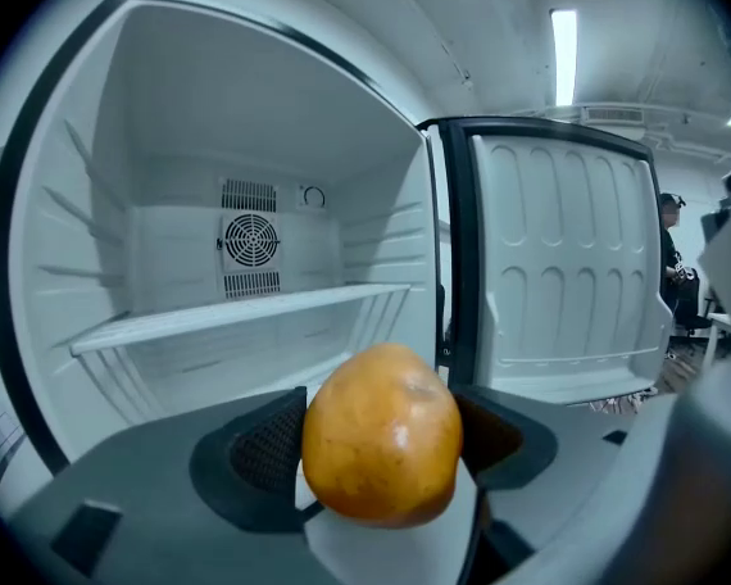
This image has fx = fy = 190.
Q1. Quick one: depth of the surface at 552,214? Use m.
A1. Roughly 0.19 m from the viewpoint.

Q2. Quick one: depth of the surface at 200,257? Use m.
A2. Roughly 0.23 m from the viewpoint.

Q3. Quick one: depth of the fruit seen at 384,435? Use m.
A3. Roughly 0.06 m from the viewpoint.

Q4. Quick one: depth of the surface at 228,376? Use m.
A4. Roughly 0.25 m from the viewpoint.

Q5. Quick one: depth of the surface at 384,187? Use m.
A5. Roughly 0.30 m from the viewpoint.

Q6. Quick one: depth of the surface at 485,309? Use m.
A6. Roughly 0.23 m from the viewpoint.

